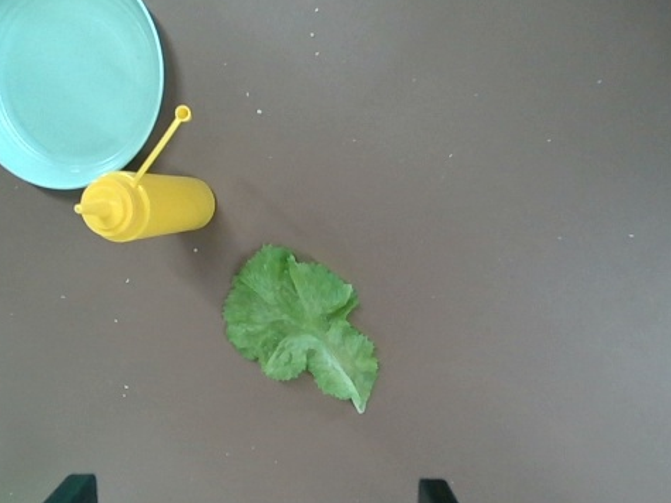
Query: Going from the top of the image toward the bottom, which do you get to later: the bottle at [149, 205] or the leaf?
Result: the leaf
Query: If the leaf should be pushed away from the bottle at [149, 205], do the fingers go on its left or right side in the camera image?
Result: left
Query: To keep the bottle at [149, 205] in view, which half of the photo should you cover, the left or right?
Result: right
